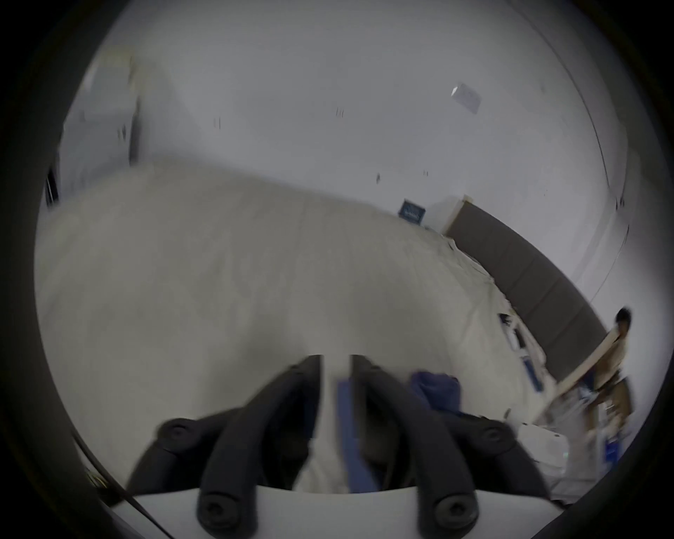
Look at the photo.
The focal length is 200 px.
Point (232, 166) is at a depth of 0.923 m.
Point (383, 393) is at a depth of 0.068 m.
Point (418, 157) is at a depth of 0.995 m.
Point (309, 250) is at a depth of 0.481 m.
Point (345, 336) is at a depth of 0.318 m.
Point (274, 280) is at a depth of 0.356 m.
